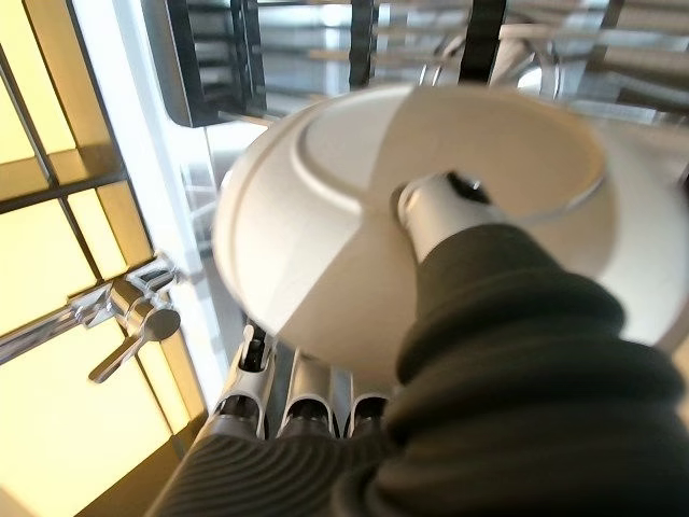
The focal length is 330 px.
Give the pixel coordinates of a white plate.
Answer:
(324, 215)

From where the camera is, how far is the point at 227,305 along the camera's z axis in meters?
0.450

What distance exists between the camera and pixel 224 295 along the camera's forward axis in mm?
441
